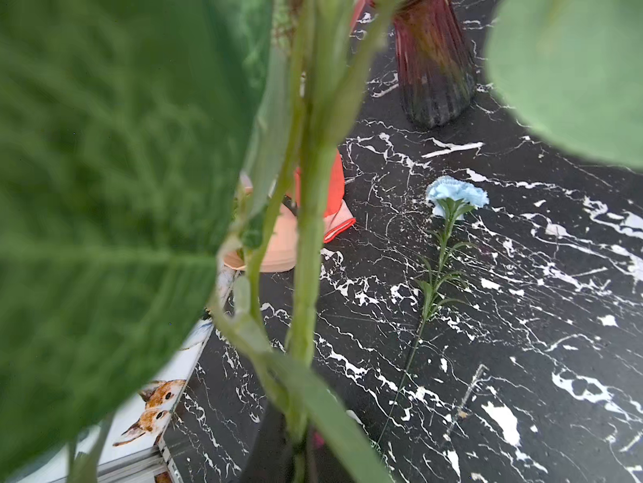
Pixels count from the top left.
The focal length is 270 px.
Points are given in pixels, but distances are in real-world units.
The estimated distance from point <545, 277> to point <428, 433> is twenty-three centimetres.
The photo places point <441, 86> at a depth of thirty-six centimetres.
A string stretched from point <450, 277> to point <441, 86> would measure twenty-four centimetres.
Measured from the camera, point <545, 277> is thirty-four centimetres away.
The camera sees point <545, 194> at a depth of thirty-six centimetres.
